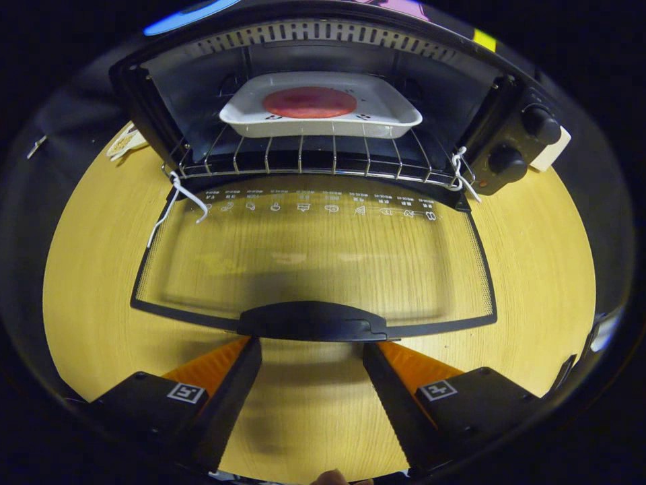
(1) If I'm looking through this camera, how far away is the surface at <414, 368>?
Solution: 3.5 in
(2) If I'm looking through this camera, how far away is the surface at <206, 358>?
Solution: 3.8 in
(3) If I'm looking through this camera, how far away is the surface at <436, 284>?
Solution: 6.7 in
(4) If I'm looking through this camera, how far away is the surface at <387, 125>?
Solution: 4.9 in
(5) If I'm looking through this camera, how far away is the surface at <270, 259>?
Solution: 6.8 in
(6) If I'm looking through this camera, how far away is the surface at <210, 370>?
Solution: 3.3 in
